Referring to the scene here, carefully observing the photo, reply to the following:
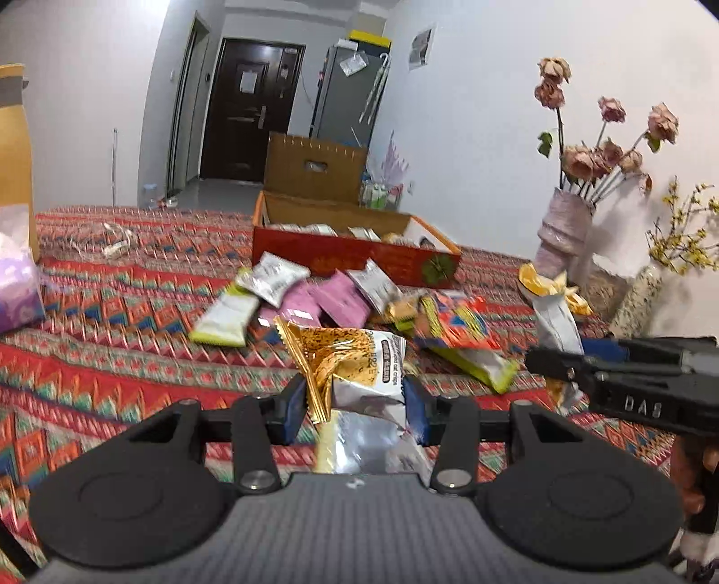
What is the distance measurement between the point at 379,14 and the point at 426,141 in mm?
2297

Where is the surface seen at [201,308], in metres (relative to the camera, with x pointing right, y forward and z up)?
(-0.175, 0.349, -0.011)

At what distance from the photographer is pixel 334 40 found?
11.598 ft

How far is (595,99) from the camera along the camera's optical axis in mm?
663

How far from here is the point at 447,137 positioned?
5.107ft

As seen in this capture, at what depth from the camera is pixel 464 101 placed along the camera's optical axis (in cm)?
138.7

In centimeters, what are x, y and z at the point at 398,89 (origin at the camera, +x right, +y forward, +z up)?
(32.0, 225.2, 164.5)

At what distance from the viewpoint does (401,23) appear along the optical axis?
2.234 meters

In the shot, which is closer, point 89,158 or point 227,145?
point 89,158

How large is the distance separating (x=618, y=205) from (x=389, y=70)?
2.610 metres

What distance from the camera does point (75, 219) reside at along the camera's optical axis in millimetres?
486

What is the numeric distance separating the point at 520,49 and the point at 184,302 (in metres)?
1.449

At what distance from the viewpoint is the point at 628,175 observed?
584 mm

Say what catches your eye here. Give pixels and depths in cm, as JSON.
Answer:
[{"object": "open red box", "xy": [355, 261], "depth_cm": 48.0}, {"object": "patterned tabletop", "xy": [113, 324], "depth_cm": 28.3}, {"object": "silver packet", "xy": [557, 326], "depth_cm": 18.1}]

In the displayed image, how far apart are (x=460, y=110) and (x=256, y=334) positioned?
1.592 m

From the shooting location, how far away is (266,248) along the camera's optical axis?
1.442ft

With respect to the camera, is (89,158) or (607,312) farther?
(89,158)

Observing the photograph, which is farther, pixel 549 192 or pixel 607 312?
pixel 549 192
